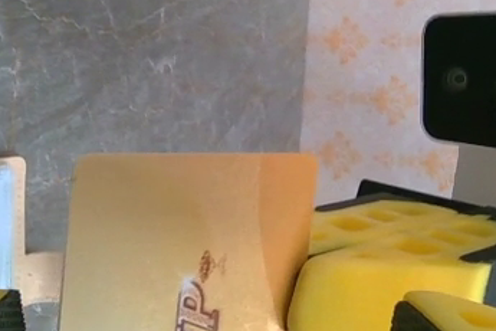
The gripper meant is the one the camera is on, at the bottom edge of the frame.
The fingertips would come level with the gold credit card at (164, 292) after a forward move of 1 cm.
